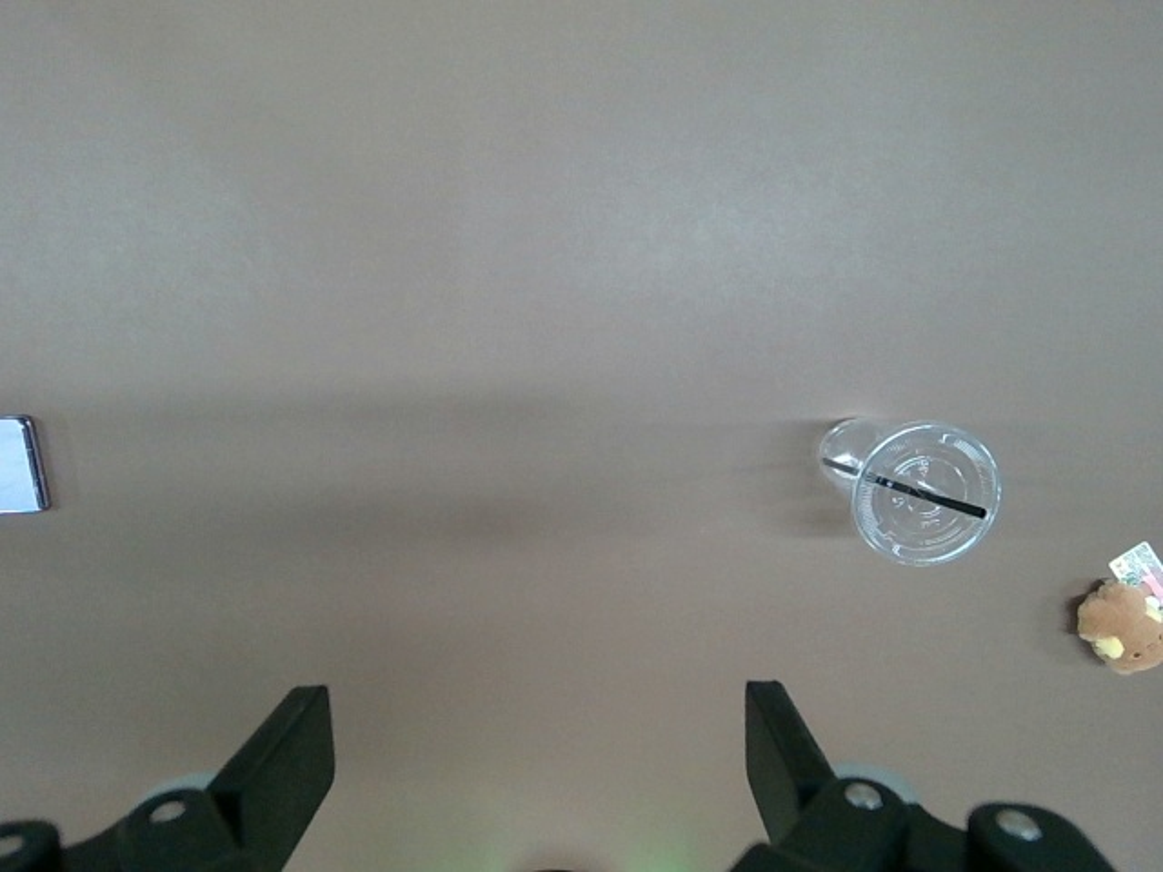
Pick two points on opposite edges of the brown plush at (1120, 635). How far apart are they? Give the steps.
Actual span ≈ 7.9 cm
Edge pixels: (1120, 582), (1120, 673)
Span in pixels = 673 - 582 = 91 px
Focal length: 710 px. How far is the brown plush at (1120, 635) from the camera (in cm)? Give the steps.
Depth = focal length * actual span / span in pixels = 710 * 7.9 / 91 = 61.6 cm
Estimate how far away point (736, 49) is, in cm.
54.7
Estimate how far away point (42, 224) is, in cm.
58.8
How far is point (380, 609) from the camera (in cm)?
64.1
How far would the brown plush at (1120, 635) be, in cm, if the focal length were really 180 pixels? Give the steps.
Depth = focal length * actual span / span in pixels = 180 * 7.9 / 91 = 15.6 cm
